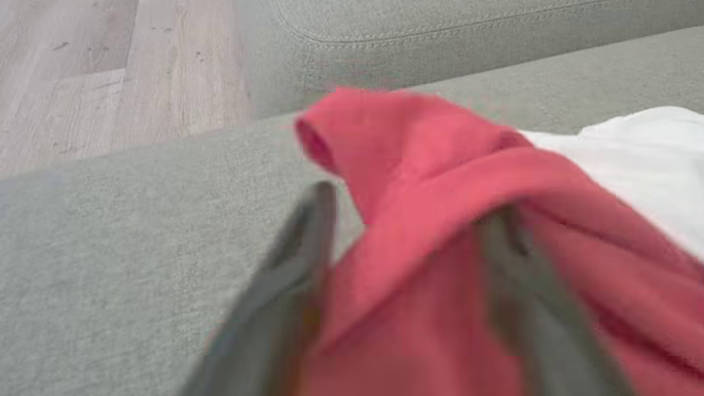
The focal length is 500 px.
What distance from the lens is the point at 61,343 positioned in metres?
0.190

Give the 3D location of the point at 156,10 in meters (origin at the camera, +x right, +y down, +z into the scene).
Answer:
(-0.466, -0.449, 1.213)

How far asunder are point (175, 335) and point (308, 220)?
114mm

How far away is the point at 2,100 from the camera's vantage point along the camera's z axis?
3.274 feet

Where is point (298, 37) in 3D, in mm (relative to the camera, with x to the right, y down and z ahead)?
(-47, -142, 442)

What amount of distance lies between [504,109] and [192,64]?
2.958ft

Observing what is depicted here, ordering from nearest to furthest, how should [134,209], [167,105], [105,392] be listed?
[105,392] → [134,209] → [167,105]

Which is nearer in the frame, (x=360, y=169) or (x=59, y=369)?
(x=360, y=169)

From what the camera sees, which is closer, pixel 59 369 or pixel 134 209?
pixel 59 369

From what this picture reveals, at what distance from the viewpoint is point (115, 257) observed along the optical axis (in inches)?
8.58

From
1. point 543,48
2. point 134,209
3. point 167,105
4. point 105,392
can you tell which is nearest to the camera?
point 105,392

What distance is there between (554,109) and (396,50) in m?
0.191

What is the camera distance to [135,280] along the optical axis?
0.207 metres

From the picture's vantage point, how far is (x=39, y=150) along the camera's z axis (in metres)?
0.880

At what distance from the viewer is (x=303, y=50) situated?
0.435 meters

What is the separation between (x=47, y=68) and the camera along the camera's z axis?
3.504ft

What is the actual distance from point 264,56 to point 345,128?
415mm

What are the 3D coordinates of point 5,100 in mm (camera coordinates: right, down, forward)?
(-659, -188, 997)

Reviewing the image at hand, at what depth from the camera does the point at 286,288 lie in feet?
0.266

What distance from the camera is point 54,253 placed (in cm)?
22.4

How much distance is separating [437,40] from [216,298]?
1.020 ft

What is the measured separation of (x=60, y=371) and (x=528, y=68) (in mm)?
283

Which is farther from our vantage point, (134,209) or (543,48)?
(543,48)
